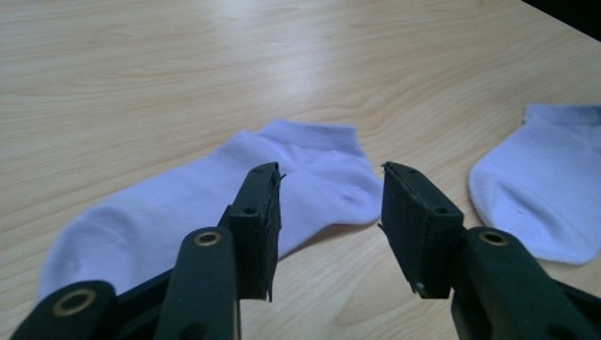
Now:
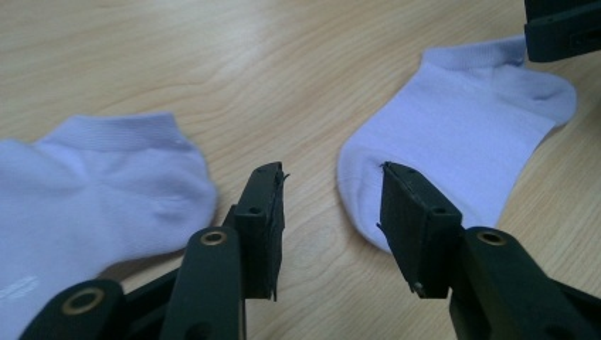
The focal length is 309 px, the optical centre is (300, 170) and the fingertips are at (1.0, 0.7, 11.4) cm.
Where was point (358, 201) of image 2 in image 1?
[493, 211]
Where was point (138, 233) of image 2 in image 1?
[336, 207]
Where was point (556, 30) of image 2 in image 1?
out of view
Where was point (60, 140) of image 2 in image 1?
[269, 135]
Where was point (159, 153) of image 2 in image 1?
[340, 154]
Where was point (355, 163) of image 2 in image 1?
[486, 183]
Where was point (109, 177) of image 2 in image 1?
[309, 166]
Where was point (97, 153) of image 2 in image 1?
[299, 148]
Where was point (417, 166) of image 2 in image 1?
[533, 193]
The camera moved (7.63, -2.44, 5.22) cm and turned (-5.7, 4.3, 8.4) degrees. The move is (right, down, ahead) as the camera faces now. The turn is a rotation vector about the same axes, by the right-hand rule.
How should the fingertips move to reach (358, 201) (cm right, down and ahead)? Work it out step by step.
Same point in image 1: (493, 211)
Lens distortion: small
Without the rotation = (493, 211) rotated by (5.7, -4.3, -8.4) degrees = (463, 153)
Parallax in x = 463 − 358 = 105 px
Pixels from centre = 463 − 300 = 163 px
Depth = (focal length × move right − pixels from centre × move ahead) ÷ parallax = (309 × 7.63 − 163 × 5.22) ÷ 105 = (2357.67 − 850.86) ÷ 105 = 1506.81 ÷ 105 = 14.4 cm
Right of the camera = (x − centre x) × depth ÷ focal length = (358 − 300) × 14.4 ÷ 309 = 2.7 cm
Down from the camera = (y − centre y) × depth ÷ focal length = (201 − 170) × 14.4 ÷ 309 = 1.4 cm
Offset = (right, down, depth) − fingertips = (2.7, 1.4, 14.4) − (1.0, 0.7, 11.4) = (1.7, 0.7, 3.0) cm
Between the fingers? no
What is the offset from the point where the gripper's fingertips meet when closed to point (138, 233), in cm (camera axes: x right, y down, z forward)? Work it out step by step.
Same point in image 1: (336, 207)
Lens distortion: small
Without the rotation = (336, 207) rotated by (5.7, -4.3, -8.4) degrees = (315, 172)
Parallax in x = 315 − 138 = 177 px
Pixels from centre = 315 − 300 = 15 px
Depth = (focal length × move right − pixels from centre × move ahead) ÷ parallax = (309 × 7.63 − 15 × 5.22) ÷ 177 = (2357.67 − 78.3) ÷ 177 = 2279.37 ÷ 177 = 12.9 cm
Right of the camera = (x − centre x) × depth ÷ focal length = (138 − 300) × 12.9 ÷ 309 = -6.8 cm
Down from the camera = (y − centre y) × depth ÷ focal length = (233 − 170) × 12.9 ÷ 309 = 2.6 cm
Offset = (right, down, depth) − fingertips = (-6.8, 2.6, 12.9) − (1.0, 0.7, 11.4) = (-7.8, 1.9, 1.5) cm
Between the fingers? no
